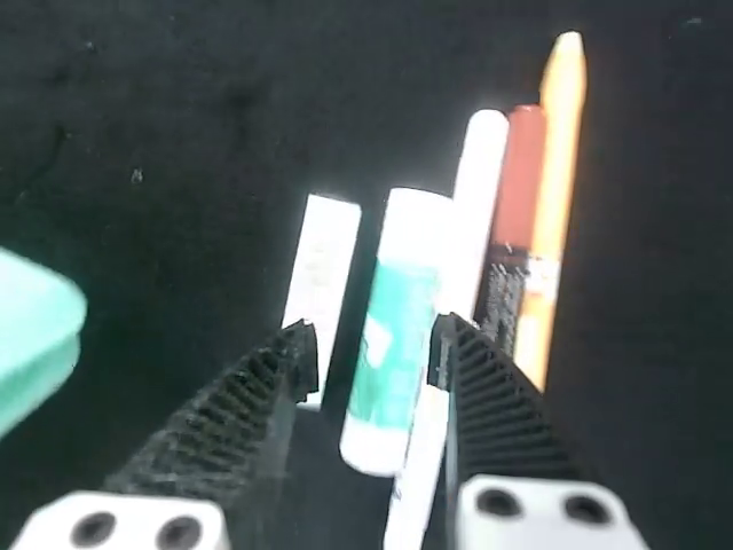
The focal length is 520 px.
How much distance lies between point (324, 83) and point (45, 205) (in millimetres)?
97

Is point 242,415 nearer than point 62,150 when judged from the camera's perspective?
Yes

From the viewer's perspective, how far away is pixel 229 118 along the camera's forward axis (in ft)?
0.544

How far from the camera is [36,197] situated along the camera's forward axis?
16.6cm

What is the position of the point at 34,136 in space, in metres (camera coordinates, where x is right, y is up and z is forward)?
(-0.103, 0.041, 0.165)

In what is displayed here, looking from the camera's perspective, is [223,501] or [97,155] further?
[97,155]

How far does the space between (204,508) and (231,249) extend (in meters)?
0.103

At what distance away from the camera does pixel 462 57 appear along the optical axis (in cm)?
16.5

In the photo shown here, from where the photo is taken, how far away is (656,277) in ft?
0.562

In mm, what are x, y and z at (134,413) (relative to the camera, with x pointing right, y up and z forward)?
(-74, -48, 171)

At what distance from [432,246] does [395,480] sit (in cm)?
7.4

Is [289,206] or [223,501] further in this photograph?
[289,206]

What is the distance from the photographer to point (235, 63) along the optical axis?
0.165 meters

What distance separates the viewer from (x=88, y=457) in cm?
17.2

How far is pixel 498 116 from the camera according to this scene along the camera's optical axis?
164mm

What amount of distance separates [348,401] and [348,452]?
0.017 metres

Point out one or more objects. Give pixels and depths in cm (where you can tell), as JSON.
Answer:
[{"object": "white pen", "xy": [479, 183], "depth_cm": 16.3}, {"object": "white stick", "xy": [322, 276], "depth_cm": 16.8}, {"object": "green-and-white stick", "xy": [396, 334], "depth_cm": 15.4}, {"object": "brown pen", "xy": [521, 218], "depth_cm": 16.2}, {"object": "orange pen", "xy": [558, 160], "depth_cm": 16.1}, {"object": "pouch", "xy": [29, 327]}]

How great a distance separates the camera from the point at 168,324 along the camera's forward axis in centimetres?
16.9
